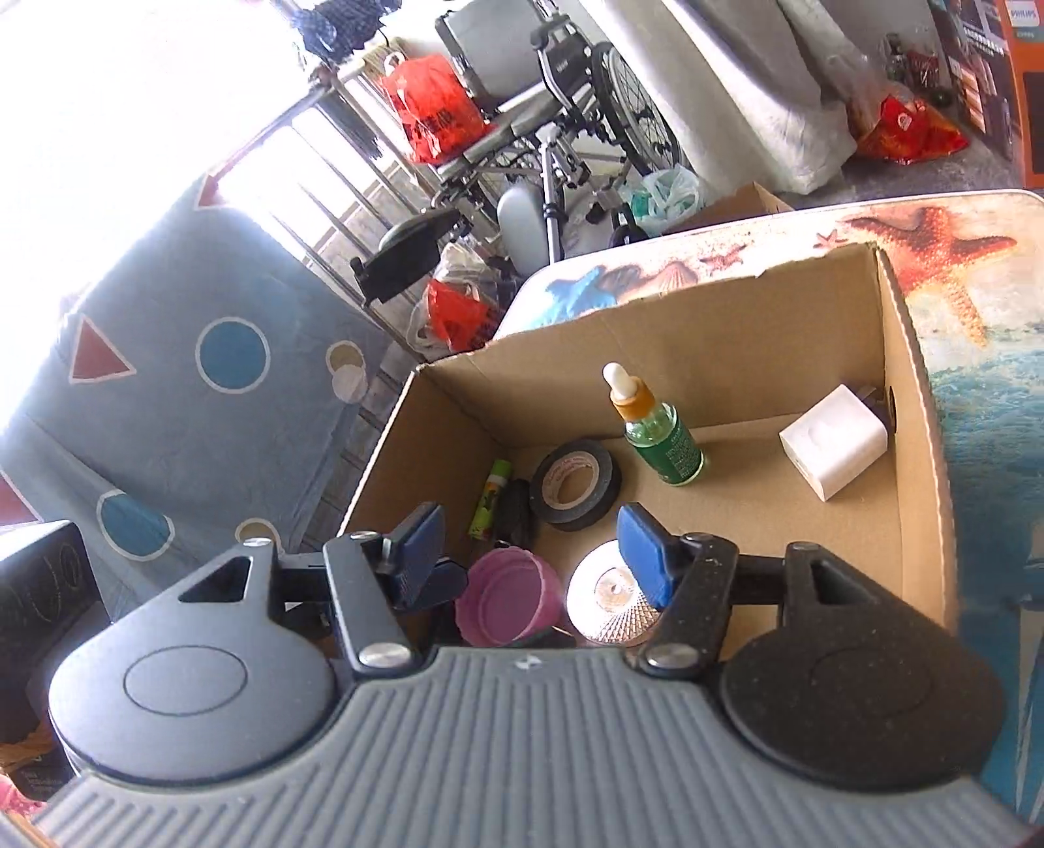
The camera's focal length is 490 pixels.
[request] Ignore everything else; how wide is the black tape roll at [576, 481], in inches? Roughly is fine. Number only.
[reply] 3
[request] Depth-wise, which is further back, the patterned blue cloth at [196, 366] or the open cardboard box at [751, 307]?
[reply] patterned blue cloth
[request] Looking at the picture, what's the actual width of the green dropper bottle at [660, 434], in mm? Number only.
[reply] 33
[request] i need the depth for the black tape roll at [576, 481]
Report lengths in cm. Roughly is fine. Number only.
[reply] 34
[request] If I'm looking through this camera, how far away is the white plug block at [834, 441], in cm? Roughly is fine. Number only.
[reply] 22
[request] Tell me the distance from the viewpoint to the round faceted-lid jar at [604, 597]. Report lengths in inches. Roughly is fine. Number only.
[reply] 9
